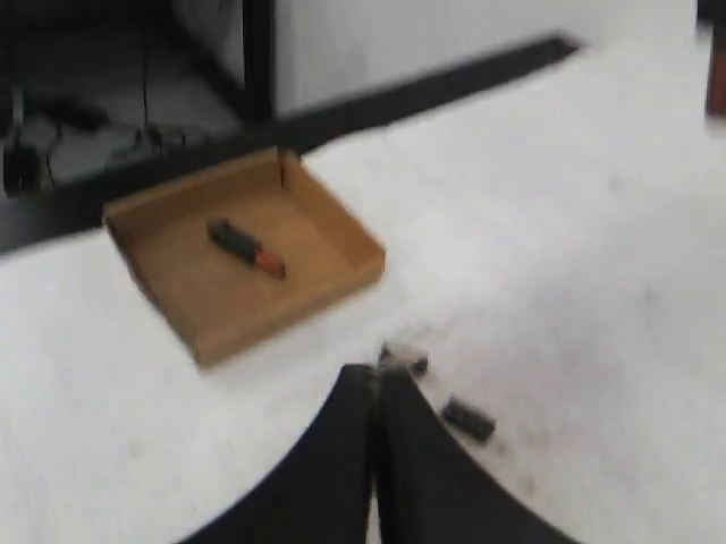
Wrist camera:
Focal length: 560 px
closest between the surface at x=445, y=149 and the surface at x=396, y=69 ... the surface at x=445, y=149
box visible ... true
